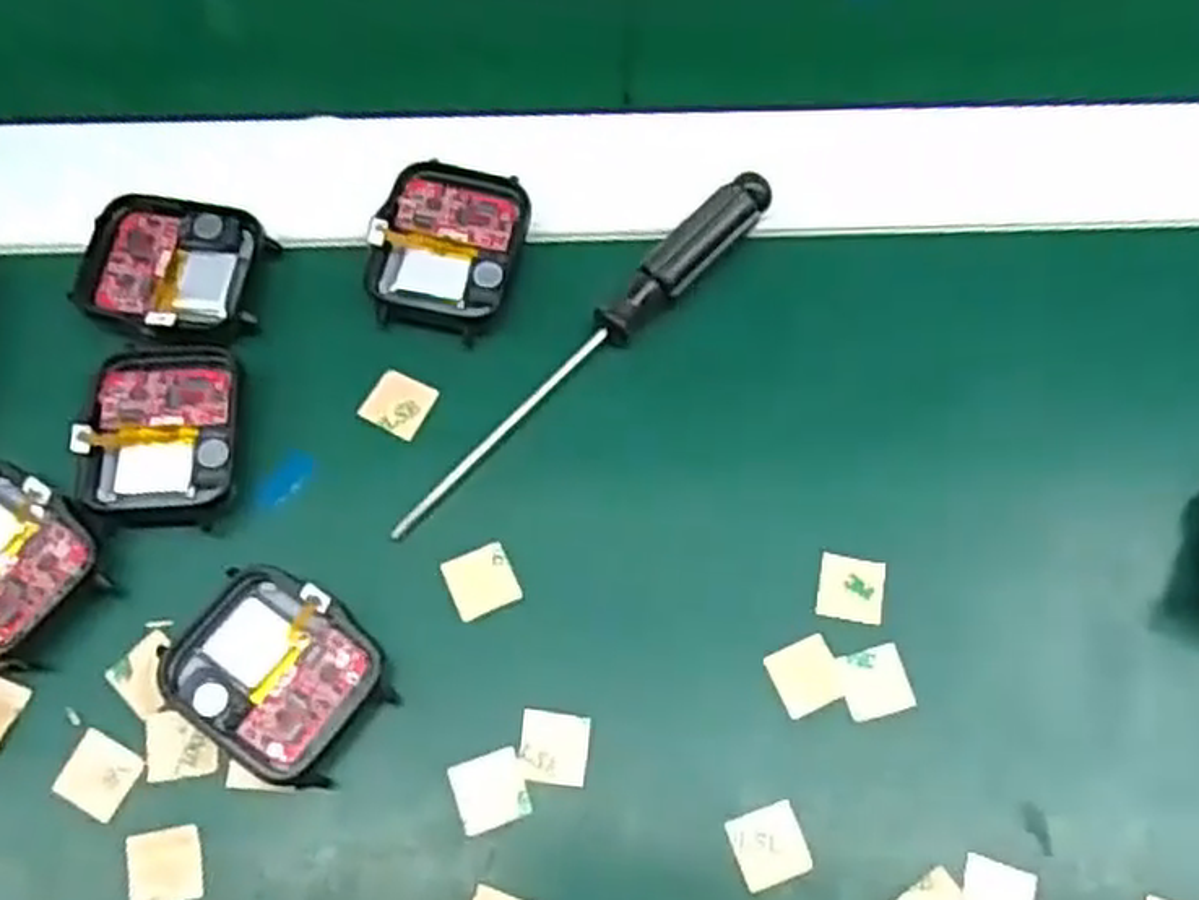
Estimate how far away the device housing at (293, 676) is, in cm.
25.2
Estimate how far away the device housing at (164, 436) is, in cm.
27.1
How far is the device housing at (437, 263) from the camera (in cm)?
29.4
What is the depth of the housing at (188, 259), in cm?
28.9
